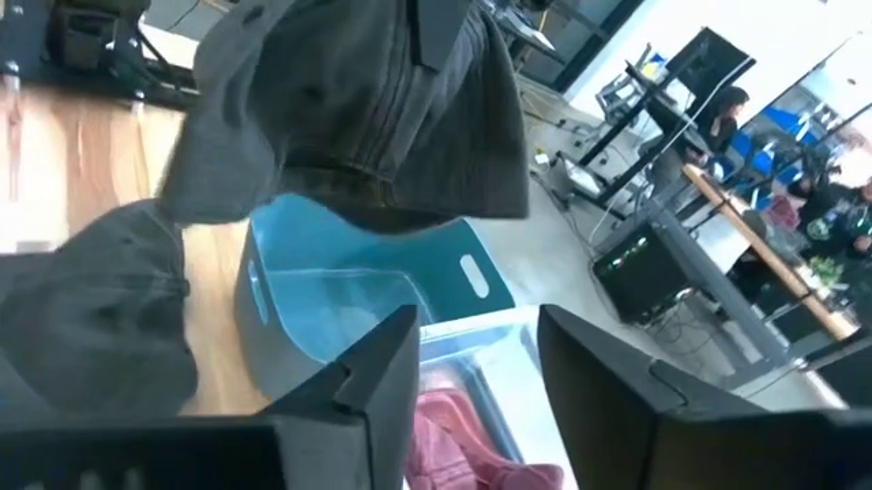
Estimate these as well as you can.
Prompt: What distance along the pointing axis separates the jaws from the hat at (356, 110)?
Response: 0.103 metres.

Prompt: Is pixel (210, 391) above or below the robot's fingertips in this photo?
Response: In the photo, pixel (210, 391) is below the robot's fingertips.

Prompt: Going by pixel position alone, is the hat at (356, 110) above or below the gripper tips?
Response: The hat at (356, 110) appears above the gripper tips in the image.

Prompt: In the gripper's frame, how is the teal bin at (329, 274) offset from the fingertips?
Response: In the end effector's own frame, reaching the teal bin at (329, 274) takes a move of 0.150 metres to the left, 0.163 metres down and 0.388 metres forward.

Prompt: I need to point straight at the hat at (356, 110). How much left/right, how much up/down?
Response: Adjust 0.049 metres to the left and 0.043 metres up.

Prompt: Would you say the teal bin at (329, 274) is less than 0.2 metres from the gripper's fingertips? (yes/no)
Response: No

